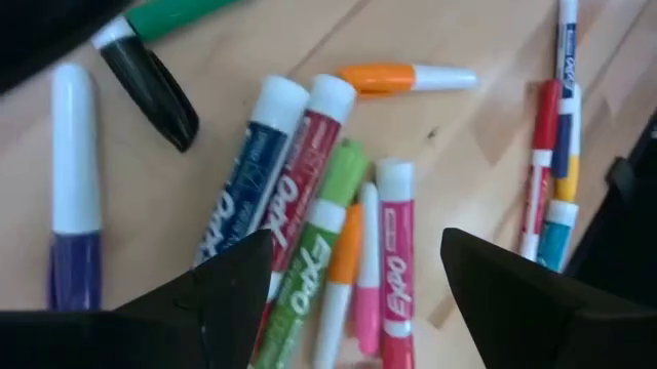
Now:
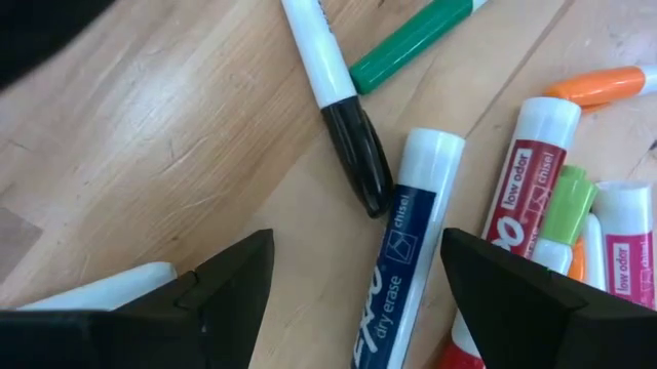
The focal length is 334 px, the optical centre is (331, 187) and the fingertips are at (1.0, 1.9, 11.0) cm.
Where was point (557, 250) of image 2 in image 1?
[335, 211]
